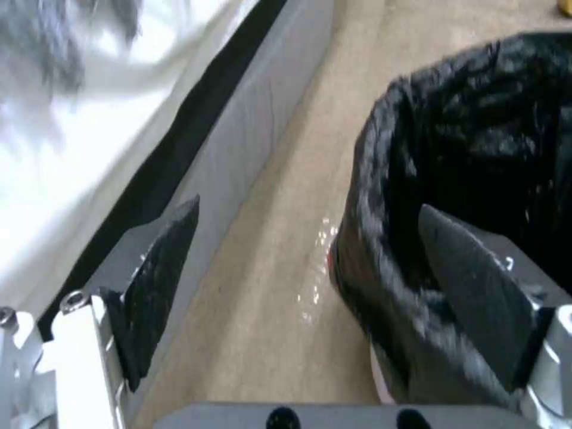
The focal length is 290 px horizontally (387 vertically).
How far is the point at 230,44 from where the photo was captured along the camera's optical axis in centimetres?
44.9

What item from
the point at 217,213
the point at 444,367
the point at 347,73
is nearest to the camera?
the point at 444,367

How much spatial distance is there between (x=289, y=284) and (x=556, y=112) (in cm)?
36.7

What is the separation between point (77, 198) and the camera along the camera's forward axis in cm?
21.6

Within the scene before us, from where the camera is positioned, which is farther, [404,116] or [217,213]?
[217,213]

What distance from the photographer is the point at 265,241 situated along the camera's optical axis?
54.4cm

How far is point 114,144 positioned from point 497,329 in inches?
10.54

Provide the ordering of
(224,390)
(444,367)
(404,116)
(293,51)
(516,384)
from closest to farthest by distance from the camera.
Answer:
(516,384), (444,367), (404,116), (224,390), (293,51)

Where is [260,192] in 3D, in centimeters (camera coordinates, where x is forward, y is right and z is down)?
(60.9, -5.4, -3.3)

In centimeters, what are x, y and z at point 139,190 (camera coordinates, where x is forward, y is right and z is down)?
(33.2, -16.7, -2.0)

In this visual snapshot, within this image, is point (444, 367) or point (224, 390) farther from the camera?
point (224, 390)

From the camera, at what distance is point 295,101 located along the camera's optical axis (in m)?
0.711

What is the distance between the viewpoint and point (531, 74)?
0.862 feet

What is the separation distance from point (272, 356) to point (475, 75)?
1.192 ft

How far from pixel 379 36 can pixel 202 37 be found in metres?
0.669

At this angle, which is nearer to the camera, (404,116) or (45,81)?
(45,81)

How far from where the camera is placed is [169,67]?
28.7 cm

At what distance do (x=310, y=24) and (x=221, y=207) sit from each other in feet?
1.360

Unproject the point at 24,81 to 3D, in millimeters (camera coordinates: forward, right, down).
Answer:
(169, -153, -58)

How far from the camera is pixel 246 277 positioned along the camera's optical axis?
0.511m

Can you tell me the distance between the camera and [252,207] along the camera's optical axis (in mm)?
592

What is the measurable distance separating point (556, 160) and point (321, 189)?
0.360m

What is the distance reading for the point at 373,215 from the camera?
20.1cm
